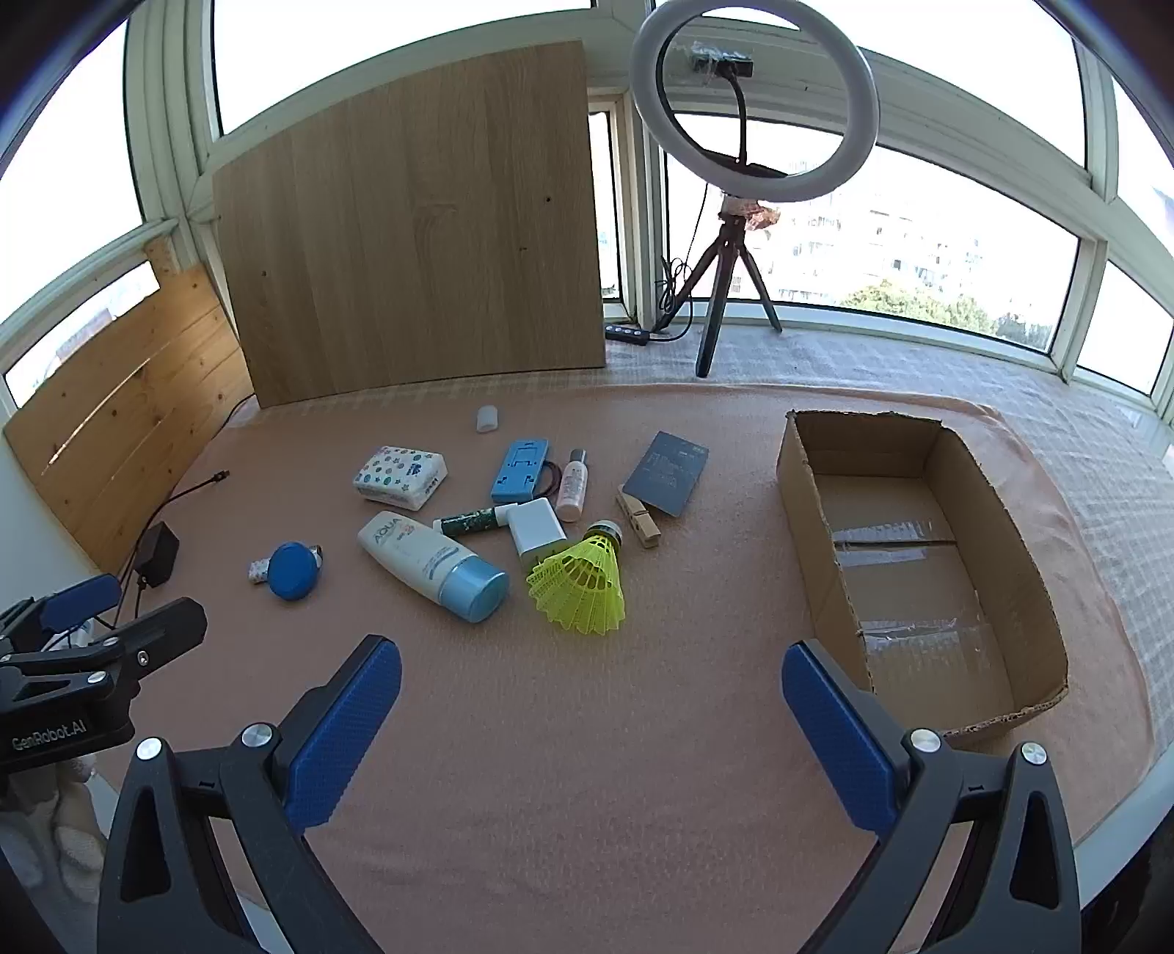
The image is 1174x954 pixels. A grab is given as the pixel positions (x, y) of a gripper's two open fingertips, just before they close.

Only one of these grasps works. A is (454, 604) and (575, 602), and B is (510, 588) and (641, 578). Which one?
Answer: B

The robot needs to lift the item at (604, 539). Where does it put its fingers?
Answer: [[523, 581], [637, 589]]

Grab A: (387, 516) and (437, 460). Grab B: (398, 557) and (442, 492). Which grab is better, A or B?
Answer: A

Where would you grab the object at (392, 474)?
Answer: [[354, 497], [427, 510]]

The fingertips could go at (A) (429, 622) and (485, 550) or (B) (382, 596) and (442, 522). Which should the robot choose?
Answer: A

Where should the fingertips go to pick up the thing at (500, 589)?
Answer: [[396, 597], [454, 536]]

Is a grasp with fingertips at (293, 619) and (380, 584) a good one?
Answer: No

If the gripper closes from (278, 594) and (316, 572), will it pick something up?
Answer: No

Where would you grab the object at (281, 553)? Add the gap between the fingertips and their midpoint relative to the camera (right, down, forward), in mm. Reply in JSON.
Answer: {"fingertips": [[260, 603], [336, 562]], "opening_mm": 84, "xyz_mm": [-246, 62, 321]}

